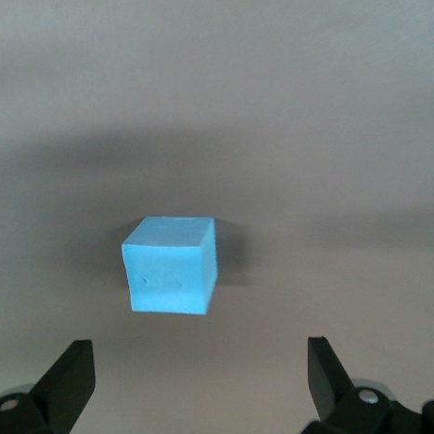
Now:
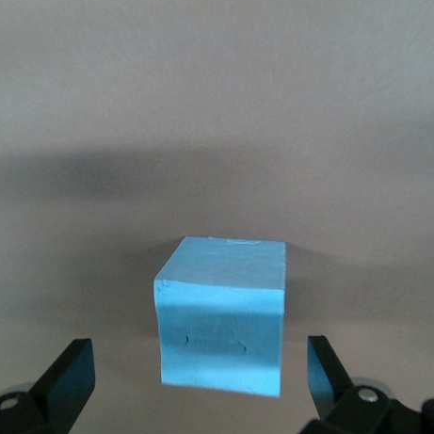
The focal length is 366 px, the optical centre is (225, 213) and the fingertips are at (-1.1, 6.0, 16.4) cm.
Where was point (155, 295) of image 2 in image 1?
[123, 253]
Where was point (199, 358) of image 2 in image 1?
[152, 292]
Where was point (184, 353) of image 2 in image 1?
[143, 289]
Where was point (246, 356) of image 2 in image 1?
[183, 289]
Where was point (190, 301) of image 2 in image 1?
[146, 257]
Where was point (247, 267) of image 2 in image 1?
[183, 234]
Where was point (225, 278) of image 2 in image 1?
[168, 241]
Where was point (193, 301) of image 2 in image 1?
[147, 257]
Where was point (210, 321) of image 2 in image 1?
[159, 268]
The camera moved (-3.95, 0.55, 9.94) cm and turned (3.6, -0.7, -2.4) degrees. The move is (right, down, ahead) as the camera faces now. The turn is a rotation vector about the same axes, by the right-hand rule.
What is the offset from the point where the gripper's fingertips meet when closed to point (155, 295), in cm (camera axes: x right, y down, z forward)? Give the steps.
Match in image 1: (123, 253)
Lens distortion: small
With the camera's turn undone = (123, 253) rotated by (-3.6, 0.7, 2.4) degrees = (125, 272)
Disparity in x = 125 - 155 = -30 px
Pixels from centre = 125 - 225 = -100 px
Depth = (focal length * move right - pixels from centre * move ahead) / disparity = (366 * (-3.95) - (-100) * 9.94) / (-30) = (-1445.7 - (-994)) / (-30) = -451.7 / (-30) = 15.1 cm
Right of the camera = (x - centre x) * depth / focal length = (155 - 225) * 15.1 / 366 = -2.9 cm
Down from the camera = (y - centre y) * depth / focal length = (295 - 213) * 15.1 / 366 = 3.4 cm
From the fingertips = (right, down, depth) - fingertips = (-2.9, 3.4, 15.1) - (-1.1, 6.0, 16.4) = (-1.8, -2.6, -1.3) cm
Would closing now pinch that exact spot? no
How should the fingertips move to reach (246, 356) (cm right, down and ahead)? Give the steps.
Match in image 1: (183, 289)
Lens distortion: small
With the camera's turn undone = (183, 289) rotated by (-3.6, 0.7, 2.4) degrees = (183, 311)
Disparity in x = 183 - 246 = -63 px
Pixels from centre = 183 - 225 = -42 px
Depth = (focal length * move right - pixels from centre * move ahead) / disparity = (366 * (-3.95) - (-42) * 9.94) / (-63) = (-1445.7 - (-417.48)) / (-63) = -1028.22 / (-63) = 16.3 cm
Right of the camera = (x - centre x) * depth / focal length = (246 - 225) * 16.3 / 366 = 0.9 cm
Down from the camera = (y - centre y) * depth / focal length = (356 - 213) * 16.3 / 366 = 6.4 cm
From the fingertips = (right, down, depth) - fingertips = (0.9, 6.4, 16.3) - (-1.1, 6.0, 16.4) = (2.0, 0.4, -0.1) cm
Would closing now pinch that exact spot? maybe
